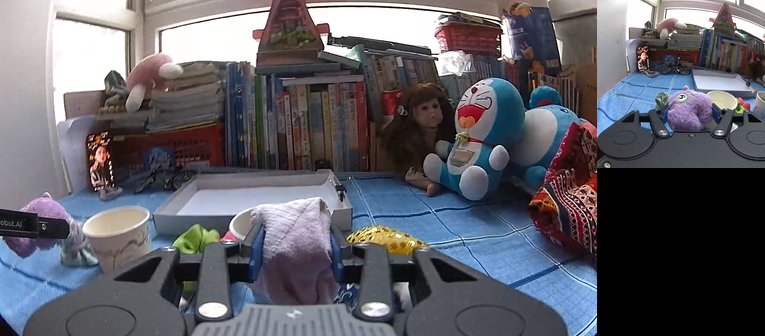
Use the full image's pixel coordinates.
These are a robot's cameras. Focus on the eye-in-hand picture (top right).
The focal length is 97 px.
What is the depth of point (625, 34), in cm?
35.7
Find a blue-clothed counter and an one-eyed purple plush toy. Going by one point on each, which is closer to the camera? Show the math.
Blue-clothed counter: at (631, 90), depth: about 33.7 cm
One-eyed purple plush toy: at (688, 108), depth: about 11.9 cm
Compare the depths: 11.9 < 33.7
Closer to the camera: one-eyed purple plush toy
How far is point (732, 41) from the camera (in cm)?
60.1
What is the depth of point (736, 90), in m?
0.358
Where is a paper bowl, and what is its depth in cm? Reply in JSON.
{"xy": [723, 100], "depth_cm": 23.4}
